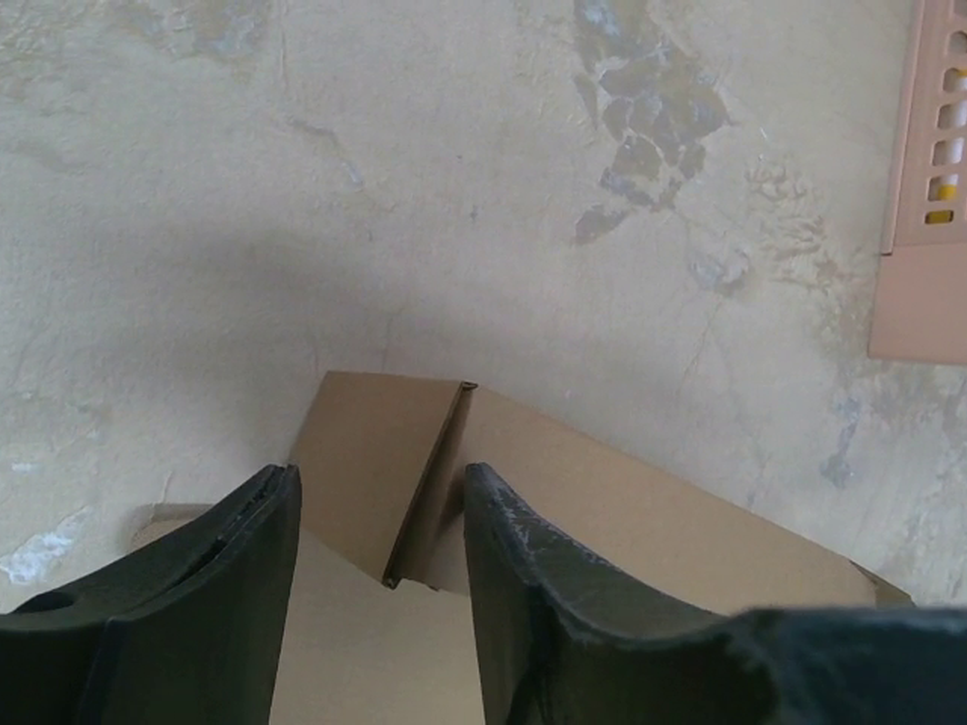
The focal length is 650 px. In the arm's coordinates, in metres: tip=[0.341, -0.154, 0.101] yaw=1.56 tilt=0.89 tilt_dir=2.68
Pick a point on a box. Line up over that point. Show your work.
Box: at (396, 431)
Going straight down, the gripper lands at: (270, 427)
Gap right in the picture: about 0.015 m
Gap up in the picture: about 0.007 m
Picture right, in the arm's axes = (cos(yaw), sin(yaw)) = (cos(1.56), sin(1.56)) = (0.011, 1.000)
Picture up, in the arm's axes = (-sin(yaw), cos(yaw)) = (-1.000, 0.011)
Move = gap right * picture right + gap up * picture up = 0.015 * (0.011, 1.000) + 0.007 * (-1.000, 0.011) = (-0.007, 0.015) m
New position = tip + move = (0.341, -0.154) + (-0.007, 0.015) = (0.334, -0.139) m
Length of the move = sqrt((-0.007)^2 + 0.015^2) = 0.017 m
Already lined up (within 0.02 m)? 0.017 < 0.02, so yes
